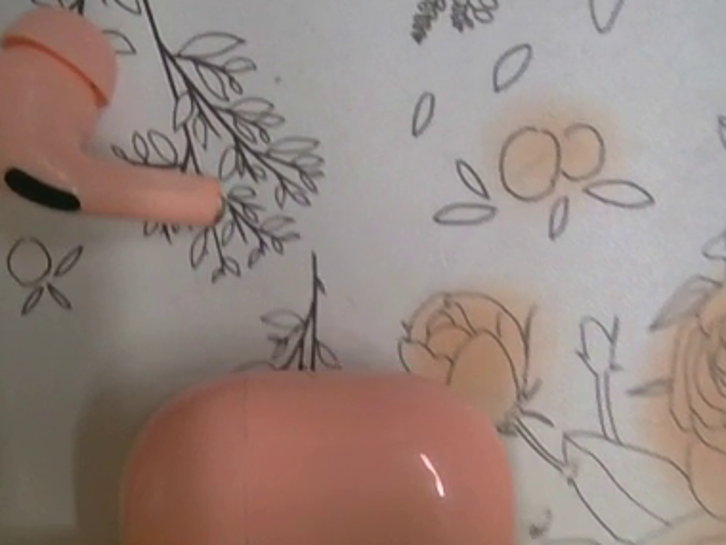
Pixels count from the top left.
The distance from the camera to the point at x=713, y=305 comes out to 10.0 cm.
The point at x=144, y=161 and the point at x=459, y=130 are 3.9 cm apart.
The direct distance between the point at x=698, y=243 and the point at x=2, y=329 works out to 9.0 cm.
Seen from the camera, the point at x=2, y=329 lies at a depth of 9.2 cm.
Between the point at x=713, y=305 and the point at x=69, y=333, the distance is 8.3 cm.
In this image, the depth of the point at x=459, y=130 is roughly 9.4 cm.
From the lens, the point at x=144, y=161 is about 9.1 cm away.
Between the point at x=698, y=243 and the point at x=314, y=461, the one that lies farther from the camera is the point at x=698, y=243.
